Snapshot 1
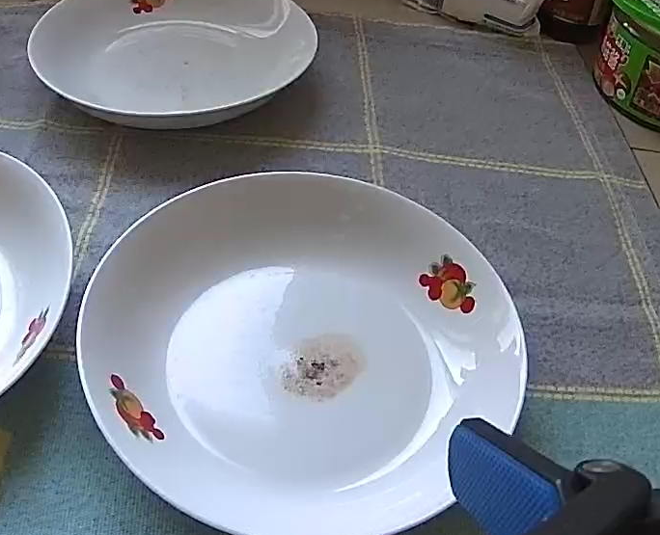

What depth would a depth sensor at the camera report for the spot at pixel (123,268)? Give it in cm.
Roughly 29.7 centimeters
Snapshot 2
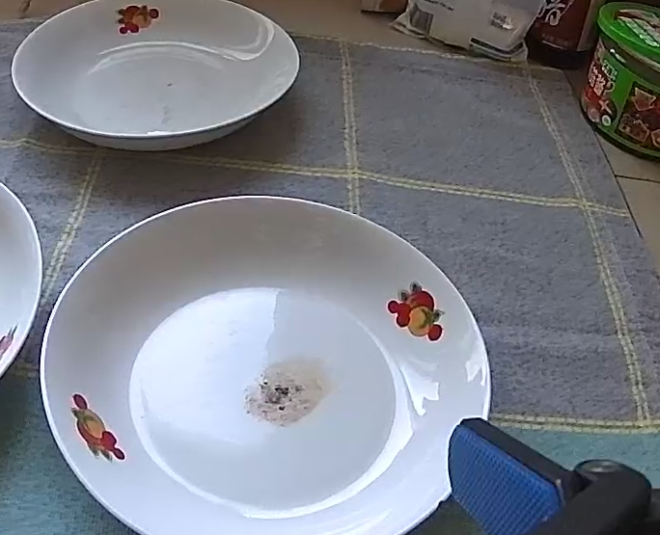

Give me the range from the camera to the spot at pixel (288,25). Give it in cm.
Roughly 53.5 centimeters
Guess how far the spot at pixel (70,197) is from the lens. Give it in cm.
Roughly 37.4 centimeters
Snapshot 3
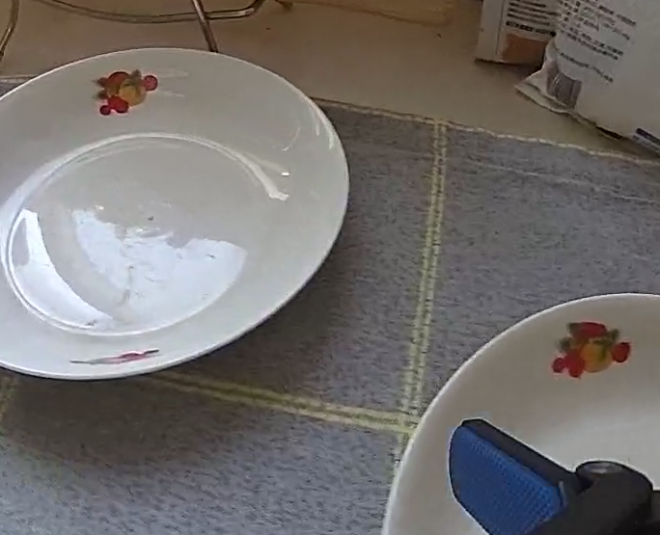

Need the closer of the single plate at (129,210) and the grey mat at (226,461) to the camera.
The grey mat
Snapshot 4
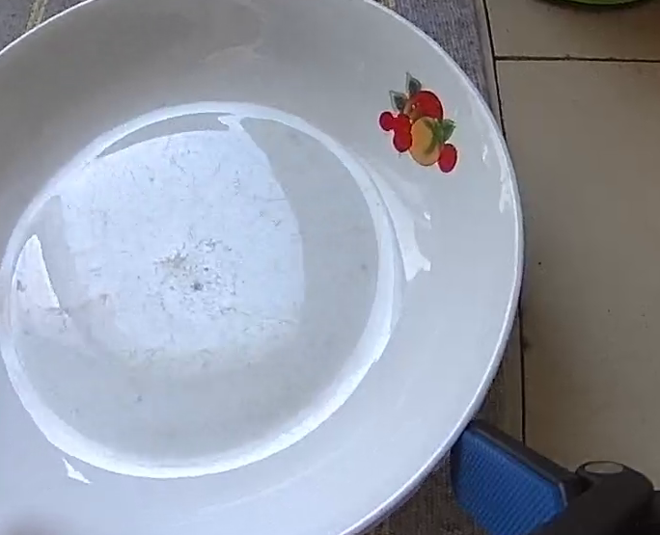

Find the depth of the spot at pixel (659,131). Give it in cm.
Roughly 22.7 centimeters
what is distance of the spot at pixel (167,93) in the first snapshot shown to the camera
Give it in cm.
Roughly 42.1 centimeters
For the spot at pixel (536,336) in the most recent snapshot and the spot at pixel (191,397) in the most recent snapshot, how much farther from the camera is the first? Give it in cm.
Roughly 3.5 centimeters
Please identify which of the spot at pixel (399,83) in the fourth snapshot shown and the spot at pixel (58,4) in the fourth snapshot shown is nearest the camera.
The spot at pixel (399,83) in the fourth snapshot shown
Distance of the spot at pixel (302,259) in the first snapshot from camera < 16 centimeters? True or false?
False
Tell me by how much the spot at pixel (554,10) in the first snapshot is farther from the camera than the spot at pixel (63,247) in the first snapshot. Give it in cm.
Roughly 23.3 centimeters
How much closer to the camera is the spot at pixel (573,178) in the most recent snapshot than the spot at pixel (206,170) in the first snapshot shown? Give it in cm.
16.2 centimeters
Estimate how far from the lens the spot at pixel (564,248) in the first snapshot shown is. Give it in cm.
Roughly 38.0 centimeters
